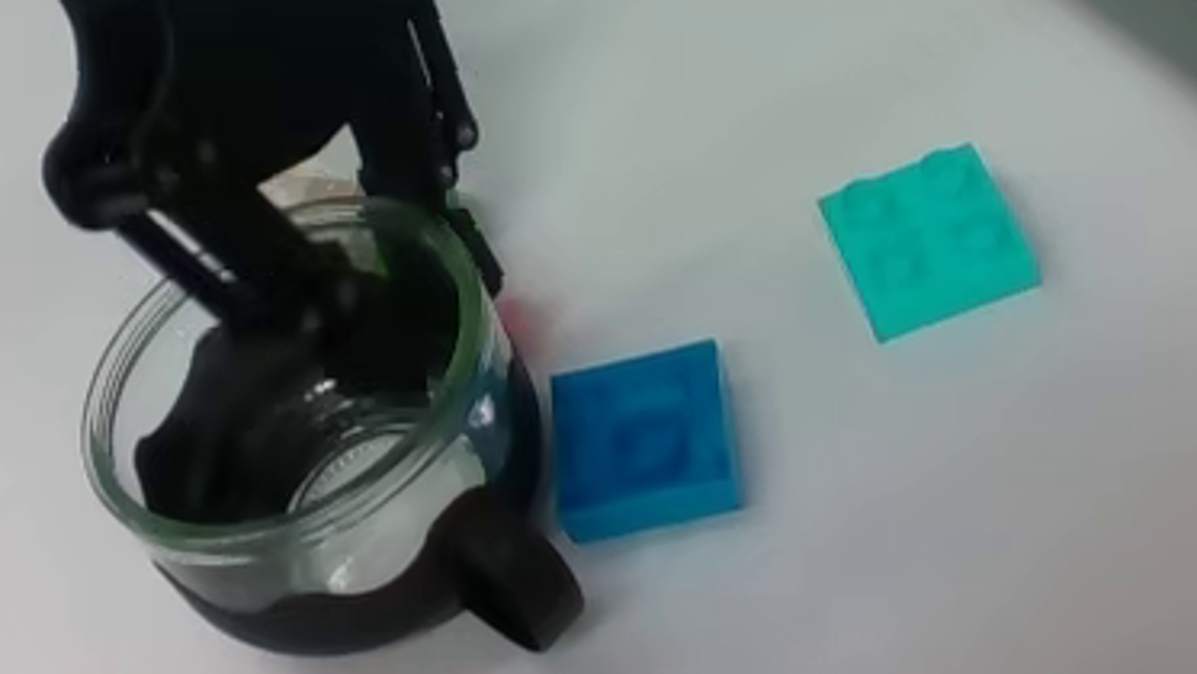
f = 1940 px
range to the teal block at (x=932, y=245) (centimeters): 36.1
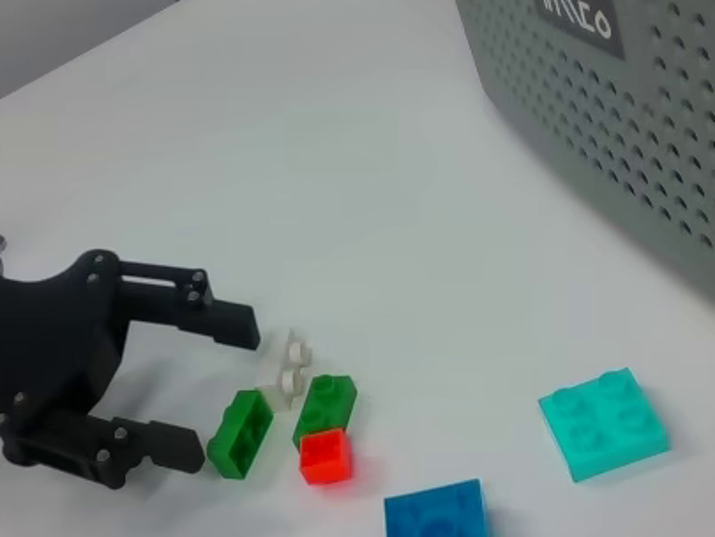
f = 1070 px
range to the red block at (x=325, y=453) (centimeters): 37.9
